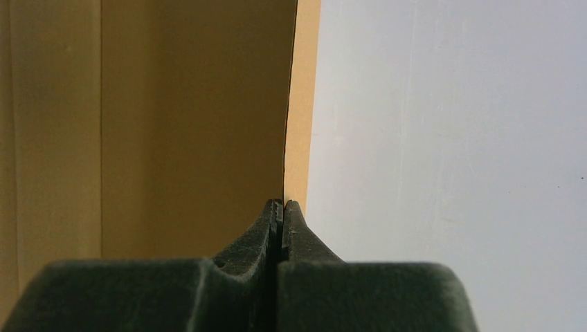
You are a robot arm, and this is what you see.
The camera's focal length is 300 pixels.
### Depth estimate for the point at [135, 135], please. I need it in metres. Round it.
Around 0.22 metres.

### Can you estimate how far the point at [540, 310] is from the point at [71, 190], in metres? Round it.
Approximately 0.64 metres.

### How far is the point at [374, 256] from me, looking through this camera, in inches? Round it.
It's roughly 23 inches from the lens.

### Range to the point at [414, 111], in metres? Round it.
Its depth is about 0.54 metres.

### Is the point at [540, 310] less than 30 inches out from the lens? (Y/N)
Y

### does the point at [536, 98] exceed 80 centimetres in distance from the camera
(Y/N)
N

